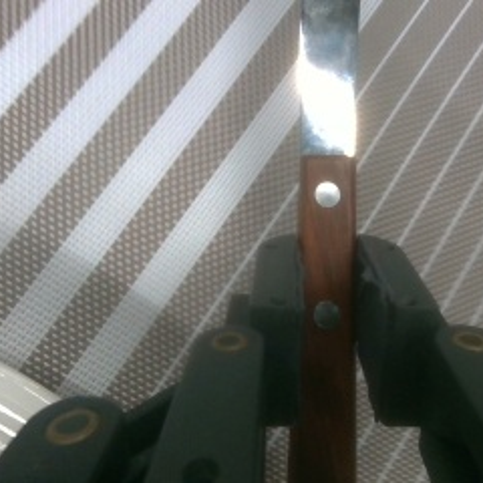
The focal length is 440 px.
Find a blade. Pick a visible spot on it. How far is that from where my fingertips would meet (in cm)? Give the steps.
Where the fingertips would meet: pixel (321, 266), depth ≈ 11.2 cm
Blade: pixel (327, 127), depth ≈ 9.1 cm
Forward = object depth - fingertip depth = 9.1 - 11.2 = -2.1 cm
Right of the fingertips ≈ 0.0 cm
Down from the fingertips ≈ -3.0 cm
Total distance = √(forward² + right² + down²) = √((-2.1)² + 0.0² + (-3.0)²) = 3.7 cm
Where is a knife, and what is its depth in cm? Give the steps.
Position in the image: (320, 457)
Opposite edges: (299, 241), (352, 241)
Size in the image = 352 - 299 = 53 px
True size ≈ 1.1 cm
Distance from the camera = focal length × true size / size in the image = 440 × 1.1 / 53 = 9.1 cm
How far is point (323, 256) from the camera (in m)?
0.090
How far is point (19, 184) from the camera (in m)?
0.127
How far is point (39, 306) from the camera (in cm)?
12.7
